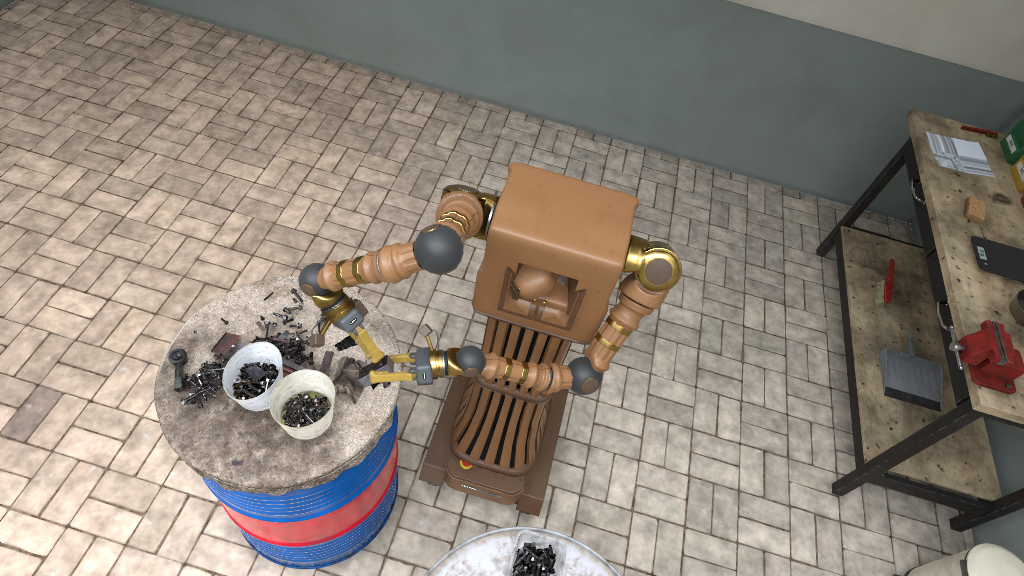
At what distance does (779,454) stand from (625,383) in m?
0.71

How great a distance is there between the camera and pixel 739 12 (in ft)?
9.89

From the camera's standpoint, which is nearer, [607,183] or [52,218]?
[52,218]

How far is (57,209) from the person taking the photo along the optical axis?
2.87 meters

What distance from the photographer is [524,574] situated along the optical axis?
1.40 m

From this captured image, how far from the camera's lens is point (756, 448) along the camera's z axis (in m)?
2.67

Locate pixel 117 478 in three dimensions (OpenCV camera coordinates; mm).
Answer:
(-1405, 678, 2229)

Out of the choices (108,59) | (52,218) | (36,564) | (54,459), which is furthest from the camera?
(108,59)

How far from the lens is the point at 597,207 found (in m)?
1.44

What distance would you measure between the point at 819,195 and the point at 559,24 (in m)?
1.82

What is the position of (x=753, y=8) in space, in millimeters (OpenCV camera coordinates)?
(1151, -1332, 2984)

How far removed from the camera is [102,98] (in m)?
3.33

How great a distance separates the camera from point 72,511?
84.48 inches

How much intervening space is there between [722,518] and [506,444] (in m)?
0.96

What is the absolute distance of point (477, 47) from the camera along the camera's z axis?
3.51 meters

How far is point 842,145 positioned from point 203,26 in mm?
3796

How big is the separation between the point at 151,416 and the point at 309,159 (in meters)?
1.51

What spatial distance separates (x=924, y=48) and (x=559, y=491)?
2641 millimetres

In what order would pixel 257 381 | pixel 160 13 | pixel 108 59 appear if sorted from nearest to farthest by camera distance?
1. pixel 257 381
2. pixel 108 59
3. pixel 160 13

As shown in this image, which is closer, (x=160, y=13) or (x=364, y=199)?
(x=364, y=199)

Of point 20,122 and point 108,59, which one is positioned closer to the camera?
point 20,122

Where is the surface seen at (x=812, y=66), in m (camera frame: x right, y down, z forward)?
(1.500, -1.106, 3.126)

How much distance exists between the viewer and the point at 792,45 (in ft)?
10.08
